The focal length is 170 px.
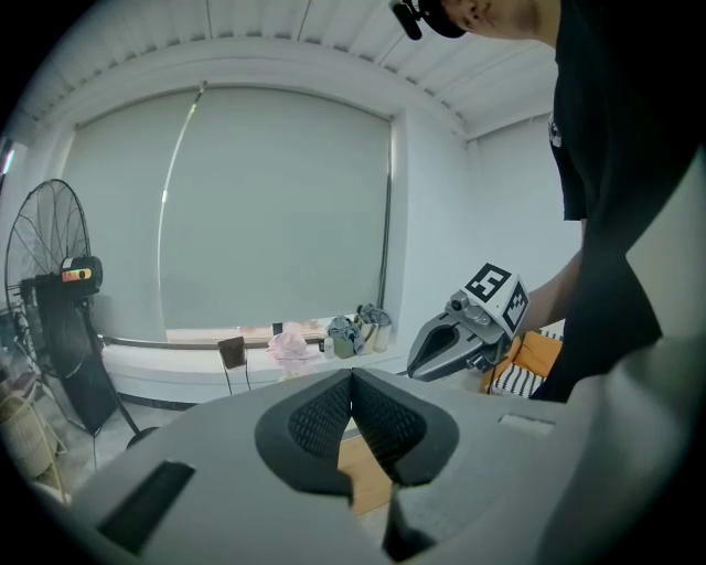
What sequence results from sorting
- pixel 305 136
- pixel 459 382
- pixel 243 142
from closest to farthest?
pixel 243 142 → pixel 305 136 → pixel 459 382

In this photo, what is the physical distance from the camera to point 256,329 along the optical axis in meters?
1.329

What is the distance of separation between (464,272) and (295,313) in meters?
1.796

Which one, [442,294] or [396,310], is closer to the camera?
[396,310]

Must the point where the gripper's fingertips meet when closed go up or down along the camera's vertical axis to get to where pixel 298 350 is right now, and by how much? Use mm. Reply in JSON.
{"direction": "down", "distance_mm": 457}

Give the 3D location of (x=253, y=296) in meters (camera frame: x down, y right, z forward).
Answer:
(0.101, -0.717, 1.113)

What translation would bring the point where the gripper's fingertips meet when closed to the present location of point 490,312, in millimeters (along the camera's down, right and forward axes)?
(-17, 156, 54)

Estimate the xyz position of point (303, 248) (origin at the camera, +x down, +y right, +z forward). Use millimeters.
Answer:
(-257, -366, 1236)

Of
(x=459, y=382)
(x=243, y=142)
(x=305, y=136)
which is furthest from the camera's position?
(x=459, y=382)

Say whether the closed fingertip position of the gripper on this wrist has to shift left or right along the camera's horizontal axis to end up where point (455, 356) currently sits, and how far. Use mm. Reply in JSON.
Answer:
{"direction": "right", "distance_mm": 126}

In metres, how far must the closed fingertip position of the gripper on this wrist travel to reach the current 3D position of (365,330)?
1.189

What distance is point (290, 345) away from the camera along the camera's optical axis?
3.781 feet

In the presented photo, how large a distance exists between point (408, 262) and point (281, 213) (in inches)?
41.47

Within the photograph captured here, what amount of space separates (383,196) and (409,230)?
1.479 feet

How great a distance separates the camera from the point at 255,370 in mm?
935

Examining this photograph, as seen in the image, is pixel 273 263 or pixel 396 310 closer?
pixel 273 263

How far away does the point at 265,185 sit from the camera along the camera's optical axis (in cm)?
103.7

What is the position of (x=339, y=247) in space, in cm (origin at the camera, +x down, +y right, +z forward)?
(-28.6, -10.4, 135.6)

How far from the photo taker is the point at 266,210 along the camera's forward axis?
1.073m

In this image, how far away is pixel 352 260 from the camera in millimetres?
1425

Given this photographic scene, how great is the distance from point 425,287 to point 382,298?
41.2 cm

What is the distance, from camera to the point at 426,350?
23.6 centimetres

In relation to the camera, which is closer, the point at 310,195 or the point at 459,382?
the point at 310,195

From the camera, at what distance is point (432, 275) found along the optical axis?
145.2 centimetres

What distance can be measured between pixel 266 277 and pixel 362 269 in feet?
2.607

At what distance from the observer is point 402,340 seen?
1.397 metres

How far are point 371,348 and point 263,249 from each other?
111.9 cm
